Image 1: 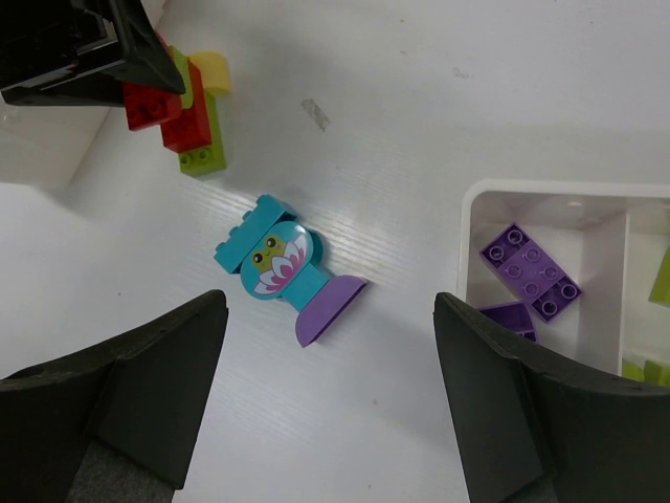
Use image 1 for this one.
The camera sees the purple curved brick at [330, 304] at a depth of 286 mm.
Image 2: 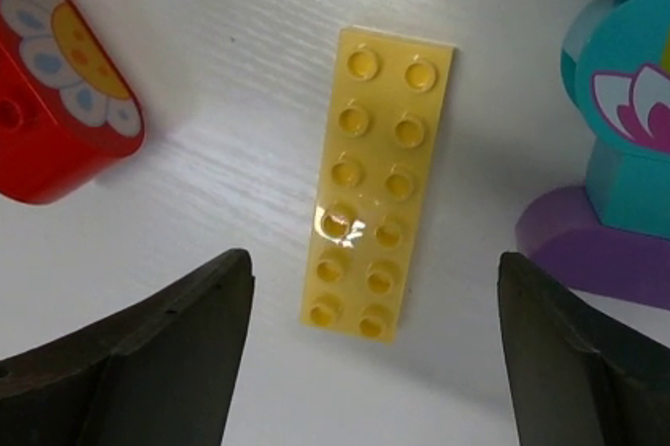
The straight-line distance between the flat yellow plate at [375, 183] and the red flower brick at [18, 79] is 97 mm.
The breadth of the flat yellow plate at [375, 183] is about 31 mm.
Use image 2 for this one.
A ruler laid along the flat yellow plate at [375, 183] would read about 94 mm.
